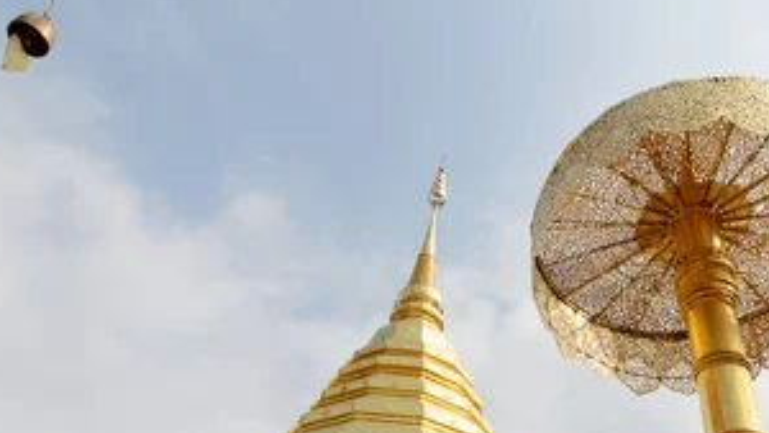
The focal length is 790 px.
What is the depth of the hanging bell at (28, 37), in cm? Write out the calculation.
Endpoints: (26, 12), (26, 70)
Physical size ≈ 20.6 cm
Size in pixels = 70 - 12 = 58 px
Distance = focal length · physical size / size in pixels = 790 · 20.6 / 58 = 280.6 cm
